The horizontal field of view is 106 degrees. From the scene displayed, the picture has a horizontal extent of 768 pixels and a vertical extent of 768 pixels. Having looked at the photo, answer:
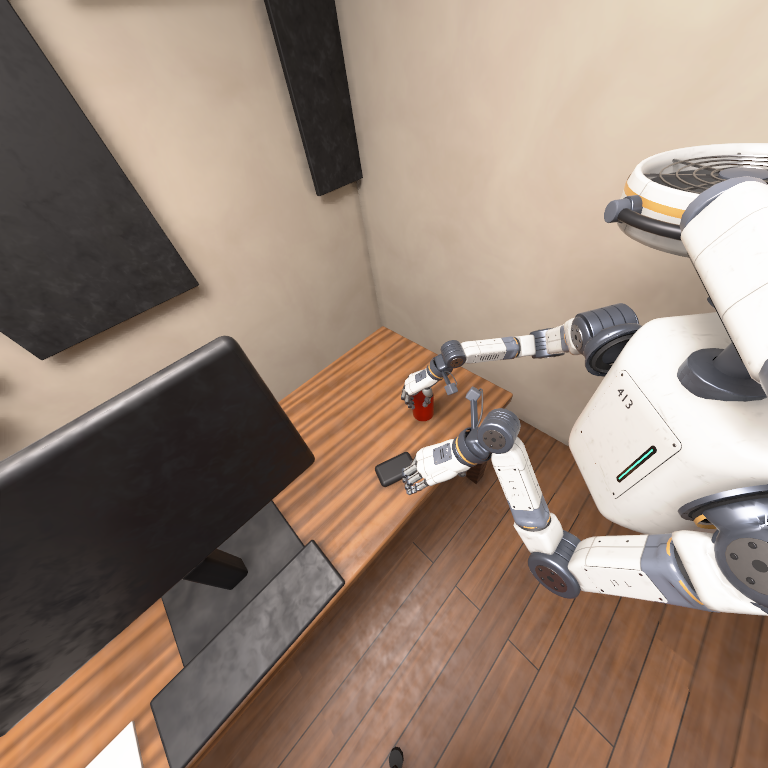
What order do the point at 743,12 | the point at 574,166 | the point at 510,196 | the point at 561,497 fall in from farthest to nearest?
the point at 561,497 > the point at 510,196 > the point at 574,166 > the point at 743,12

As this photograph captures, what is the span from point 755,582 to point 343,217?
1914 millimetres

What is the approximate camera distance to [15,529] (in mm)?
366

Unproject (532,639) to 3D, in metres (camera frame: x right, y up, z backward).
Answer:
(0.609, -1.048, -1.180)

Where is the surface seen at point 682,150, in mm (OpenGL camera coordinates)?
(543, 425, -524)

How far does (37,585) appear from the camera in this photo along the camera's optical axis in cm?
41.6

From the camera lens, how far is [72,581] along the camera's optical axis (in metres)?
0.450

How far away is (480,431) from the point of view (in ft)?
1.528

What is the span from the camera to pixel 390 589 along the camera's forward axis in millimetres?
1355

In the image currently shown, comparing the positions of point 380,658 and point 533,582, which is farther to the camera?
point 533,582

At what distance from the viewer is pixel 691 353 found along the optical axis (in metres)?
0.362

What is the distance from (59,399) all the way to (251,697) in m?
1.318

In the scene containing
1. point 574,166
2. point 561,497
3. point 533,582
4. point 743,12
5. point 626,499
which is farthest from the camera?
point 561,497

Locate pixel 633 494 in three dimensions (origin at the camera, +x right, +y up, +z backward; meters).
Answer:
(0.375, -0.166, -0.433)

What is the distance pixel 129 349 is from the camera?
1.259 meters

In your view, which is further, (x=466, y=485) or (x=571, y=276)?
(x=466, y=485)

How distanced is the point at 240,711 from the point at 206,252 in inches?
60.86

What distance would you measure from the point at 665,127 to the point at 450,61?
2.335 ft

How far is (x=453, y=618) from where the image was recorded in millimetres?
1257

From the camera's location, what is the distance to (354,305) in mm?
2066

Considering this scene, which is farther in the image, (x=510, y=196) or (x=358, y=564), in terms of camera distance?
(x=510, y=196)

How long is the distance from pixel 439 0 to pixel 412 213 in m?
0.664

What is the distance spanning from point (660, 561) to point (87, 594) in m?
0.849
